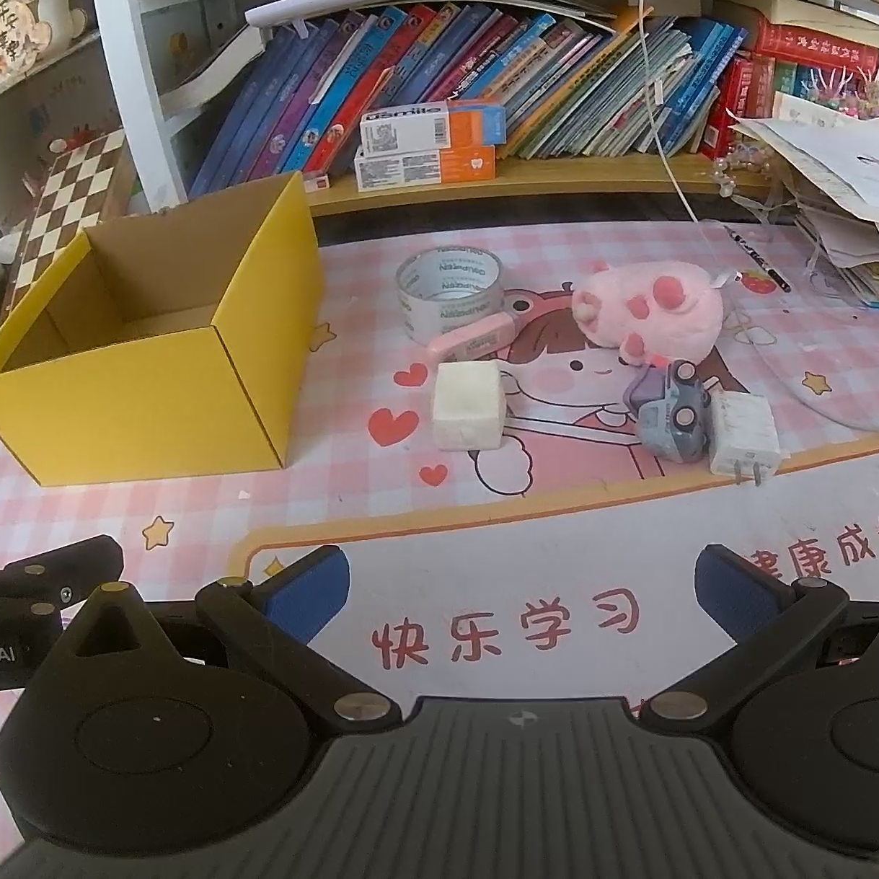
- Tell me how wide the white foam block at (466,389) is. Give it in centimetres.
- approx. 4.5 centimetres
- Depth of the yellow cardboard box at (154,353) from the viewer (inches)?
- approx. 9.5 inches
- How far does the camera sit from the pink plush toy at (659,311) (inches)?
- approx. 13.5 inches
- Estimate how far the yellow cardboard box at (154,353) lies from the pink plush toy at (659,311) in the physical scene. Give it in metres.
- approx. 0.310 metres
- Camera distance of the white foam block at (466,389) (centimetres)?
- approx. 33.3 centimetres
